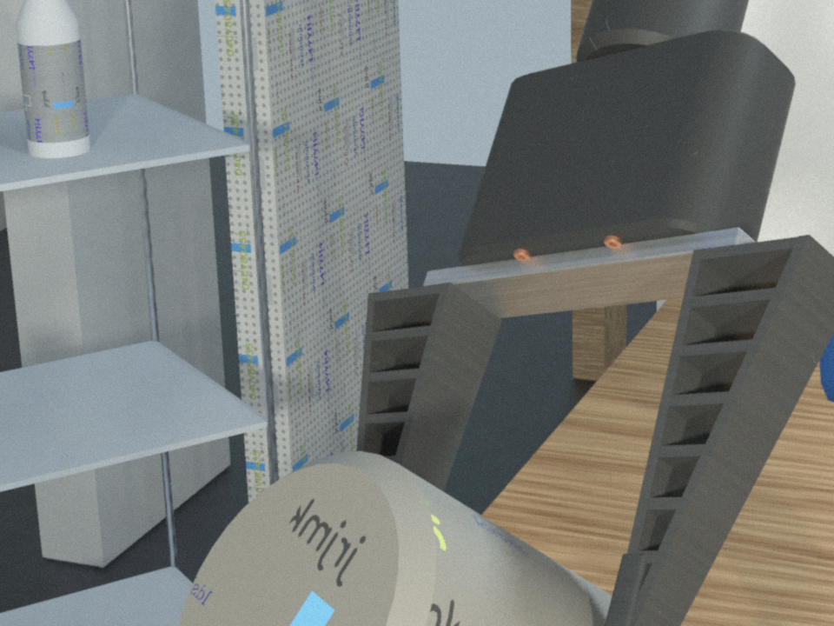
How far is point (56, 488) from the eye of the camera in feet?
9.504

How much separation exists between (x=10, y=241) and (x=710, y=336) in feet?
7.898

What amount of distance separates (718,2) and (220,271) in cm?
391.3

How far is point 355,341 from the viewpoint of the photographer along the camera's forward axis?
257.5 centimetres

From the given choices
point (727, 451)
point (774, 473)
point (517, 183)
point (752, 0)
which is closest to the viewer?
point (727, 451)

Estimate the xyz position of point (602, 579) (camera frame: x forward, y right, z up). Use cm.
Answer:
(94.0, 9.5, -13.6)

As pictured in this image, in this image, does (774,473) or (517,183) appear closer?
(517,183)

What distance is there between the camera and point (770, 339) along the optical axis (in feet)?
1.491

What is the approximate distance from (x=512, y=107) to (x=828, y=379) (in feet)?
0.734

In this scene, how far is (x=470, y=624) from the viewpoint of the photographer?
1.366ft

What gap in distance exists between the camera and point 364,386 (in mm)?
554

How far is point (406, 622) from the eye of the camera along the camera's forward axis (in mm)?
407

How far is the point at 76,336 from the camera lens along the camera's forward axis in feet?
9.156

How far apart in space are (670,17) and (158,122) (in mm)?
1428

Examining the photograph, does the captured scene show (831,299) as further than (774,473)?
No

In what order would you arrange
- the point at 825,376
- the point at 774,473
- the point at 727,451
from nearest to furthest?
the point at 727,451, the point at 825,376, the point at 774,473

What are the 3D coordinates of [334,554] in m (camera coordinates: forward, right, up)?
(0.430, -0.019, -0.056)

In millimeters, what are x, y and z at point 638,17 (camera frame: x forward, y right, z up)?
(532, 64, 85)

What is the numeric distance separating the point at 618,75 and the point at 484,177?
0.172ft

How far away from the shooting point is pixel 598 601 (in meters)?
0.468

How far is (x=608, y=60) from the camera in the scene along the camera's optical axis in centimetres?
53.6

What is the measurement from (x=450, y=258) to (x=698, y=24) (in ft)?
12.857

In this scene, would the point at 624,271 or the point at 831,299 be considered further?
the point at 624,271
